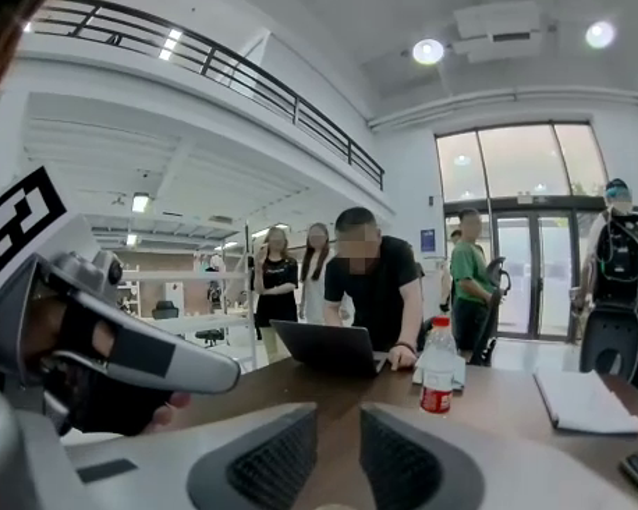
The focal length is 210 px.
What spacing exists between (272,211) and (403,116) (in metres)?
3.360

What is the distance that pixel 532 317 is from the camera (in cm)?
245.4

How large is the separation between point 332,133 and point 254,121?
169.4cm

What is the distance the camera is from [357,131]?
4.012m

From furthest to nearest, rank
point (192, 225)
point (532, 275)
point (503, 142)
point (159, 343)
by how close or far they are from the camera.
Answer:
point (503, 142) → point (532, 275) → point (192, 225) → point (159, 343)

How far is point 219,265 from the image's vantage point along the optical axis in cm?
209.1

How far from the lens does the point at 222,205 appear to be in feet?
12.316

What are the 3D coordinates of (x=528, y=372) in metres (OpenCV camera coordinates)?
(0.663, 0.337, 0.404)

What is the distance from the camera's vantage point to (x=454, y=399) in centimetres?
36.7

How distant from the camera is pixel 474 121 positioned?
134.54 inches

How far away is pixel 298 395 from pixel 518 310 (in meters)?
4.180

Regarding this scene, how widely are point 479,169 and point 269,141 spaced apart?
3823 millimetres

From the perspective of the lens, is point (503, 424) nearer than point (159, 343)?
No

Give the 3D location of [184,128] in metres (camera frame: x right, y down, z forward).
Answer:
(-1.136, -1.110, 1.585)

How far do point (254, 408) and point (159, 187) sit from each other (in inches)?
129.88

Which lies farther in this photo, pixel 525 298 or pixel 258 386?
pixel 525 298

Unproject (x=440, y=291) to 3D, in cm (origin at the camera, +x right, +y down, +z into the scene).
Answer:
(202.4, 55.4, 311.3)

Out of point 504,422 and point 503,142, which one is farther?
point 503,142

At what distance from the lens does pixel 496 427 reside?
0.235 m

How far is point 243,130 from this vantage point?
1906 millimetres

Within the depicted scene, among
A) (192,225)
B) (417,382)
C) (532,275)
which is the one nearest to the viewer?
(417,382)

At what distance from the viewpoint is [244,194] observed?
11.448 feet

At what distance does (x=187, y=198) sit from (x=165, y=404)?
3.918 metres
